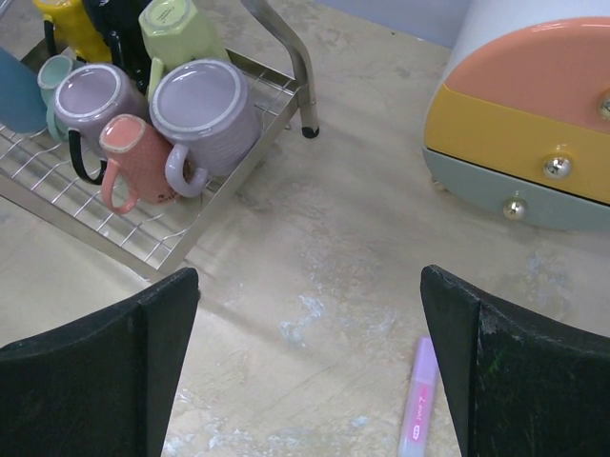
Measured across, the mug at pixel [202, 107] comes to 8.9 centimetres.
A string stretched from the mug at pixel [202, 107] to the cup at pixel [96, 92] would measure 12.2 centimetres.
